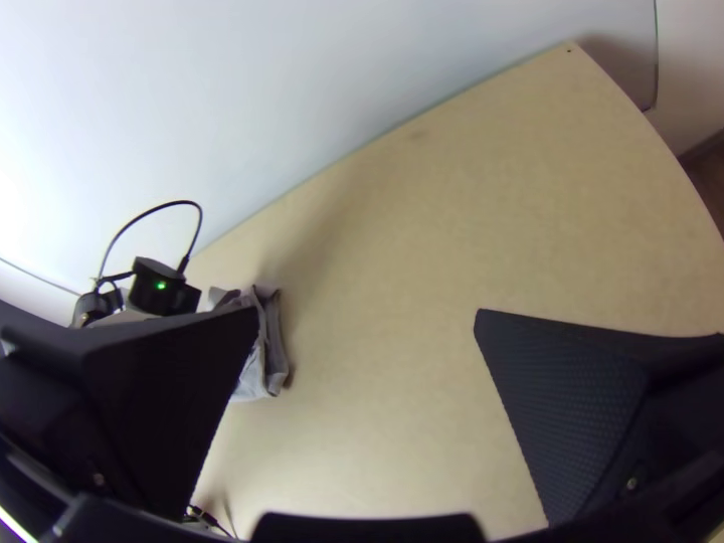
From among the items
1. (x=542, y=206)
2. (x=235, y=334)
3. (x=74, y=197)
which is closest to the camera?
(x=235, y=334)

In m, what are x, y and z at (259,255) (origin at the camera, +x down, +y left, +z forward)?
(-0.028, 0.197, 0.649)

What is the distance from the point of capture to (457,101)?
1.584ft

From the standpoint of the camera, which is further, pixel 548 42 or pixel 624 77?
pixel 624 77

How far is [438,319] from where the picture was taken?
40.3 cm

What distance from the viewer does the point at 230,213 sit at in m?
0.720

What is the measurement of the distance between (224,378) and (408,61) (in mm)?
526

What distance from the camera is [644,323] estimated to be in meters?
0.260

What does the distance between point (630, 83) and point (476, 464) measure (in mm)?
793

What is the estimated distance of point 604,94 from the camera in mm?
334

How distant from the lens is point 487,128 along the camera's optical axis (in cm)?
43.7

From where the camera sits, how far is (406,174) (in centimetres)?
49.7

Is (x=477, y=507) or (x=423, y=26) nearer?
(x=477, y=507)

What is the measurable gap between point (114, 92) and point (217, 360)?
56.5 centimetres

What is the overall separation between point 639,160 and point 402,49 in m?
0.371

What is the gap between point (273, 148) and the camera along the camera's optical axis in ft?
1.904

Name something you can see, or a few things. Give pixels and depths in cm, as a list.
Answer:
- t-shirt (273, 356): 52.7 cm

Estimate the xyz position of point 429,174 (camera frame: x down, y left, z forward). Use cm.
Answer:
(-13.7, -9.7, 47.3)
